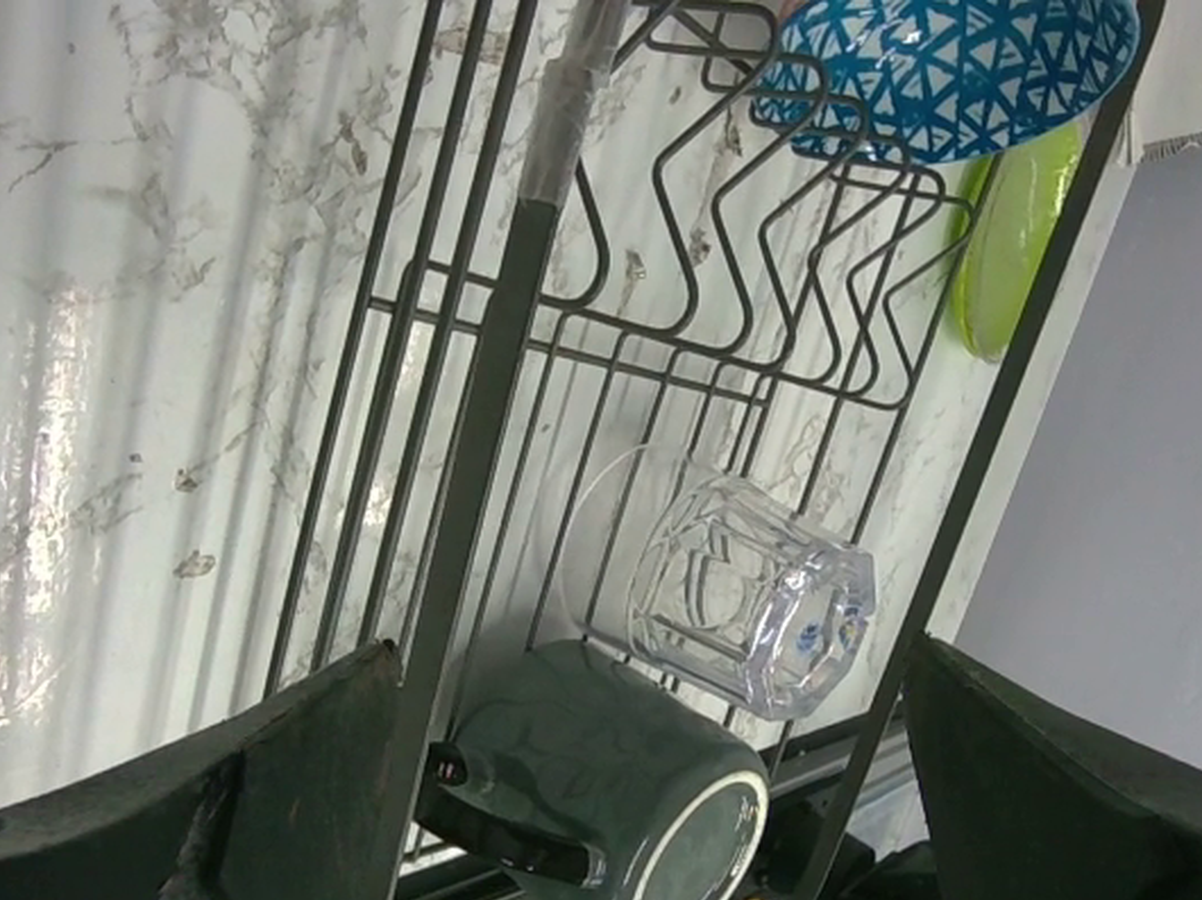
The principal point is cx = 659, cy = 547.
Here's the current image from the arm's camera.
(1) How is the dark grey mug positioned relative to the camera? Give its x, y, z in millimetres, where the axes are x right, y up, z backward.
Solution: (-13, -80, -278)
